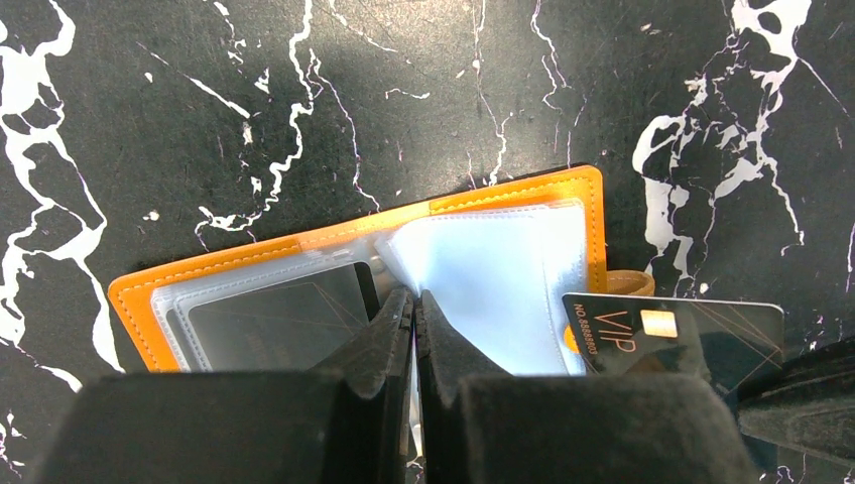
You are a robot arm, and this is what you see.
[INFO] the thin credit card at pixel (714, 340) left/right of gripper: Right
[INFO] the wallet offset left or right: Left 0.05 m
